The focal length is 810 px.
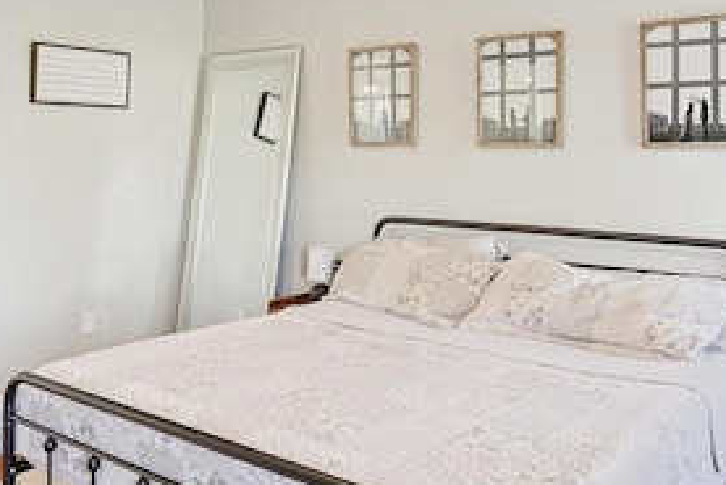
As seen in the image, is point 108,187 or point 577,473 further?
point 108,187

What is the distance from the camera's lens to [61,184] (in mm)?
4756

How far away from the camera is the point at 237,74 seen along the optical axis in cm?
527

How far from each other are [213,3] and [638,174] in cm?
313

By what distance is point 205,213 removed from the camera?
5.32m

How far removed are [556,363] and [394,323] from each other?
0.88 meters

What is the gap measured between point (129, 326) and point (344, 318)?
205cm

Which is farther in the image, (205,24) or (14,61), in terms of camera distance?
(205,24)

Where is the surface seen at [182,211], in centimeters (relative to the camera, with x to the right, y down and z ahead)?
(-122, -23, 543)

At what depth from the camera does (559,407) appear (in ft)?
8.28

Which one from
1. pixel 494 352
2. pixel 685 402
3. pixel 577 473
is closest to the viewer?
pixel 577 473

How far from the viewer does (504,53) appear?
159 inches

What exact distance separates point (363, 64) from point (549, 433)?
2864 millimetres

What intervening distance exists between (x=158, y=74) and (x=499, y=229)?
2532mm

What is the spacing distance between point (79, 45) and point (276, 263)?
176 centimetres

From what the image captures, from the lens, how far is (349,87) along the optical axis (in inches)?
185

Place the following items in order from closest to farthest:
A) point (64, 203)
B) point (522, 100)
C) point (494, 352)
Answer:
point (494, 352) → point (522, 100) → point (64, 203)

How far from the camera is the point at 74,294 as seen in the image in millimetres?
4918

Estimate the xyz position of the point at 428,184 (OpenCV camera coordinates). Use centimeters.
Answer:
(36, -33, 443)

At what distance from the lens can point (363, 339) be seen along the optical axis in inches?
134

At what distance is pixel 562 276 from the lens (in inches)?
138

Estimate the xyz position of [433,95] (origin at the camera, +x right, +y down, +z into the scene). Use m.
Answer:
(0.39, -0.82, 4.36)

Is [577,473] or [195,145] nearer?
[577,473]
